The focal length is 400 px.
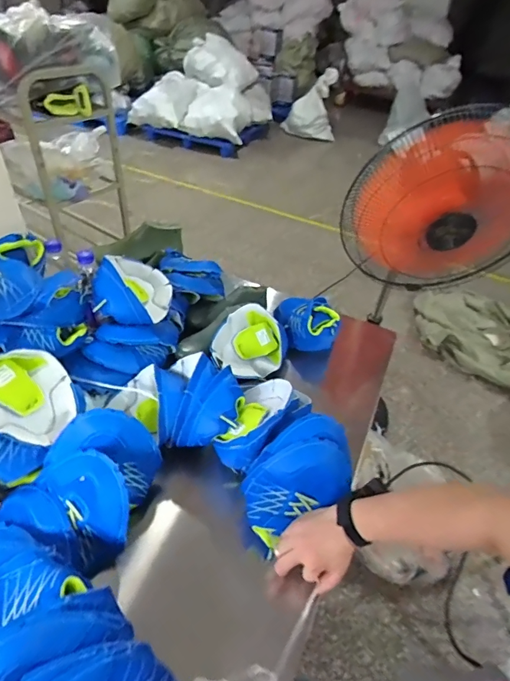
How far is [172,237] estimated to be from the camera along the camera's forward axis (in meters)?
1.17

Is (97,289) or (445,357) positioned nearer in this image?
(97,289)

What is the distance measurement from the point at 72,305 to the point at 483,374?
1.88 m

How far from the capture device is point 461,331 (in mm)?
2082

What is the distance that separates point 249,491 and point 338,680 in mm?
903

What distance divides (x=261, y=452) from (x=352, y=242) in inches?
27.31

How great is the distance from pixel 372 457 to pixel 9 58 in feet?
5.36

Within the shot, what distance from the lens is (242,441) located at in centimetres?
65.2

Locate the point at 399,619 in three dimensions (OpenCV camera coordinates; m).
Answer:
(0.442, 0.850, 1.230)

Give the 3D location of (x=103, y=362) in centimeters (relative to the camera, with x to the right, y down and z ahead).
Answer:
(-29.5, 4.2, 78.5)

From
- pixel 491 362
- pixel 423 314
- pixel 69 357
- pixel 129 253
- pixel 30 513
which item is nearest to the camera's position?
pixel 30 513

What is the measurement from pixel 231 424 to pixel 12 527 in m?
0.34

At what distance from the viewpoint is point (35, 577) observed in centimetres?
48.3

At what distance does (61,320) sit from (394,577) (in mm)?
1256

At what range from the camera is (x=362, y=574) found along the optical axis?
1316 mm

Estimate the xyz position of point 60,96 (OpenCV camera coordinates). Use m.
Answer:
(-0.585, -0.735, 1.212)

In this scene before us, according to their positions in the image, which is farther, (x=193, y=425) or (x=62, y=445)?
(x=193, y=425)

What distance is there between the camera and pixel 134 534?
2.223 feet

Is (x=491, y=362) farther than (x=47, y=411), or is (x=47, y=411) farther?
(x=491, y=362)

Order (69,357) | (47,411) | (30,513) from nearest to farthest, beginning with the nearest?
(30,513) < (47,411) < (69,357)

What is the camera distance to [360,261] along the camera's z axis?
3.815 feet

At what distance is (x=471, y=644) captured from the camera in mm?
1202

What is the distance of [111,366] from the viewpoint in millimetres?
791
